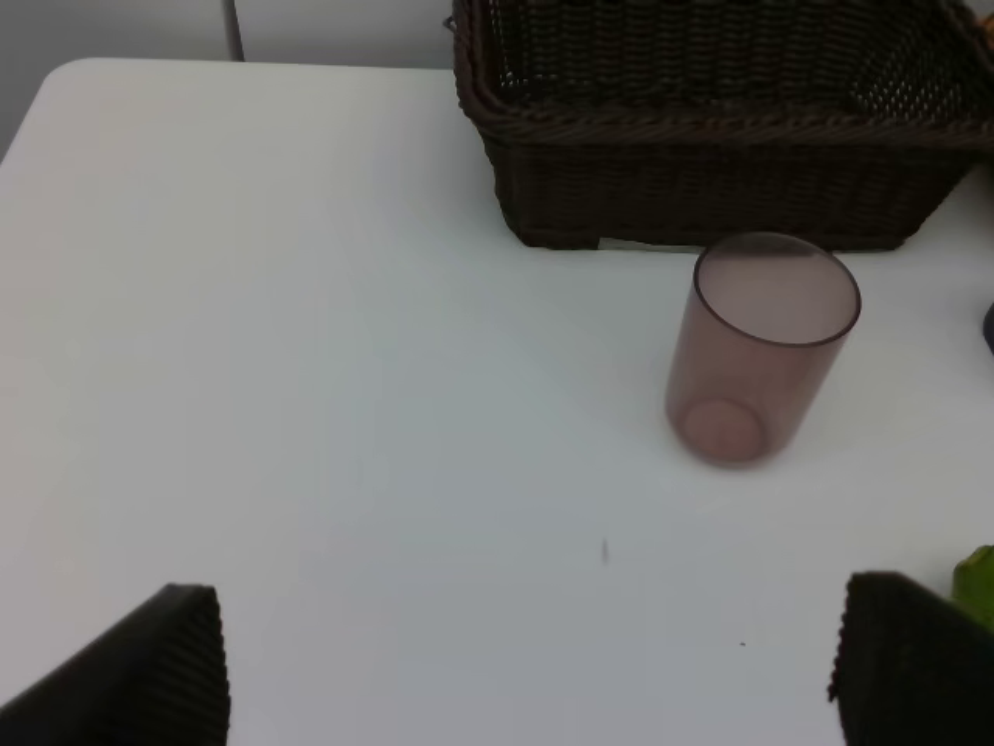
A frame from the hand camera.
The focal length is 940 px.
From the wrist camera's view, which side of the mauve cup faces toward the gripper: left or right?
Answer:
left
Does dragging the mauve cup leftward take it away from the middle of the image?
Answer:
no
